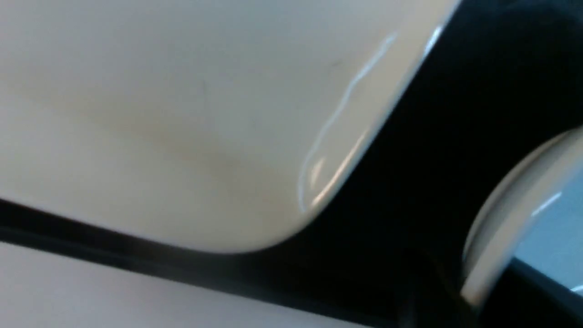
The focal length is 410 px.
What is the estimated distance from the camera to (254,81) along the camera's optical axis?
0.119 meters

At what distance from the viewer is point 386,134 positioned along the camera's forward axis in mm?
128

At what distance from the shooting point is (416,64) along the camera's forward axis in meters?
0.120

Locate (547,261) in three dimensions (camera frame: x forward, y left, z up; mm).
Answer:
(145, -87, -32)

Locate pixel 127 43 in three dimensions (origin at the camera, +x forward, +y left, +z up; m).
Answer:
(0.110, 0.046, 0.034)

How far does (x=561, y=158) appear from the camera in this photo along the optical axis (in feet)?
0.423

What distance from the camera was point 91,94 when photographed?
0.116m

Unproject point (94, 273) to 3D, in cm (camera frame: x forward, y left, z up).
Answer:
(14.5, 7.2, -3.6)

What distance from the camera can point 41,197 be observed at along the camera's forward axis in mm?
126

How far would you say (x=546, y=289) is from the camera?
0.087 meters

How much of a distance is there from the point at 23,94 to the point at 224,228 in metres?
0.068

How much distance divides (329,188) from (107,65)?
7.4 centimetres

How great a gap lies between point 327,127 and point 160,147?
0.166 ft

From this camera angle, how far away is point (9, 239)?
0.425 feet

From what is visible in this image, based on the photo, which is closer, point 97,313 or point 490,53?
point 490,53

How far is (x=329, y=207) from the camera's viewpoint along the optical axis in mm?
136

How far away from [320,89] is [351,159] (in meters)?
0.024

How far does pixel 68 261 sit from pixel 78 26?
0.080m

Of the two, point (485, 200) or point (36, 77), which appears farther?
point (485, 200)

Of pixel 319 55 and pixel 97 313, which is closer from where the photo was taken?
pixel 319 55

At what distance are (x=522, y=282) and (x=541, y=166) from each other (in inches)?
2.14
